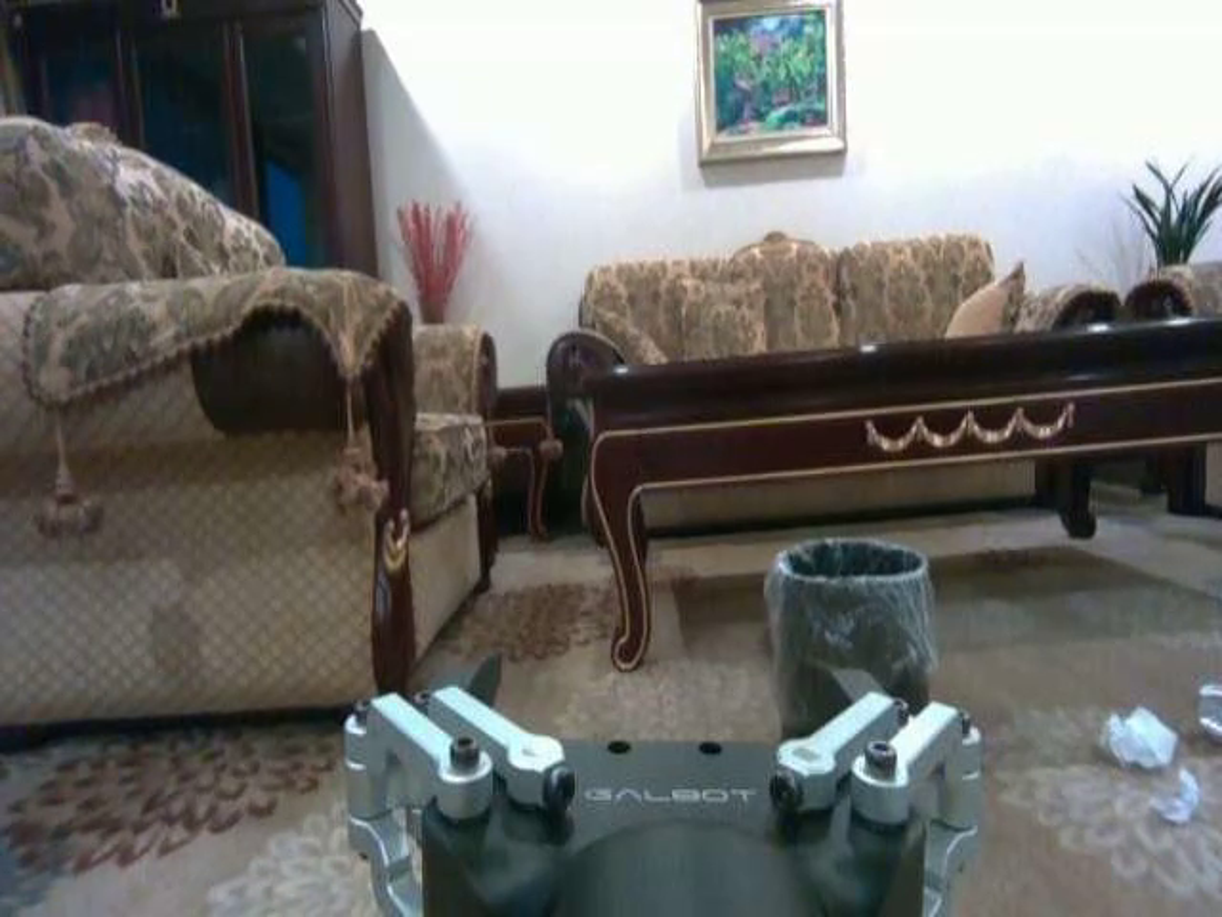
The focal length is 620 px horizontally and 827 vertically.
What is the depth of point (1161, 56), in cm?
315.6
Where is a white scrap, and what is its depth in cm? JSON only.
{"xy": [1140, 736], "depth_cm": 88.8}
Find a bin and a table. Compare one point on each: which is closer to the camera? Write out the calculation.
Bin: pixel (852, 610), depth ≈ 82.2 cm
Table: pixel (919, 411), depth ≈ 132.6 cm
Depths: 82.2 < 132.6
Closer to the camera: bin
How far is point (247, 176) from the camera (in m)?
2.962
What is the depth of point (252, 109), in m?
2.974
